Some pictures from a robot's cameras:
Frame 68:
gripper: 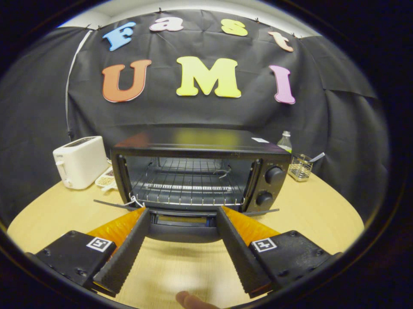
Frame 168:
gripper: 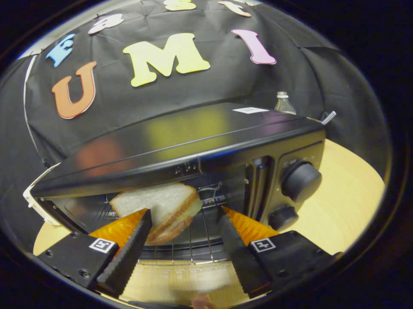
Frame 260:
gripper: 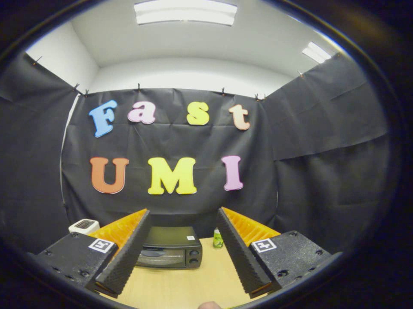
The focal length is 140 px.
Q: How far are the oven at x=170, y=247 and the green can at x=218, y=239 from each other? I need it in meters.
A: 0.315 meters
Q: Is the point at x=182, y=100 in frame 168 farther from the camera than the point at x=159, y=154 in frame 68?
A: yep
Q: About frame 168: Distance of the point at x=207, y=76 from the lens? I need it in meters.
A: 0.497 meters
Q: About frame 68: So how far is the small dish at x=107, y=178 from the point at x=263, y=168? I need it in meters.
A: 0.423 meters
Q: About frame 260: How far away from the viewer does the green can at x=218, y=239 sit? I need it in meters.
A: 0.609 meters
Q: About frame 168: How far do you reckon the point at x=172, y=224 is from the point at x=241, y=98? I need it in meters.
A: 0.584 meters
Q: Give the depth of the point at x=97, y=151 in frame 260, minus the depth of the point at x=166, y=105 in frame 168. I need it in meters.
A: 0.347 meters
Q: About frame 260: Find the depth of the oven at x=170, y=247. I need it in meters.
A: 0.392 meters
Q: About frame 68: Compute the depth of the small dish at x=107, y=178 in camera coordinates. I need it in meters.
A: 0.349 meters
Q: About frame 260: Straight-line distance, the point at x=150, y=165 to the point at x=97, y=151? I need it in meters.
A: 0.457 meters
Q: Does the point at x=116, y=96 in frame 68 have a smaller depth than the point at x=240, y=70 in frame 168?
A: nope
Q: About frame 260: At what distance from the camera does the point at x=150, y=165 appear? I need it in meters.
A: 0.958 meters
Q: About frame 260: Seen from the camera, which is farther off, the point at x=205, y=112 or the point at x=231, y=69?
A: the point at x=231, y=69
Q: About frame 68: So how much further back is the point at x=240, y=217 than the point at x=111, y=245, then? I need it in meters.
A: 0.065 meters
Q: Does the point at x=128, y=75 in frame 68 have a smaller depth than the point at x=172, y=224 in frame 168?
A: nope
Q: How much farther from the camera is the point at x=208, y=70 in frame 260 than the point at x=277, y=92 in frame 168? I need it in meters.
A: 1.474 meters
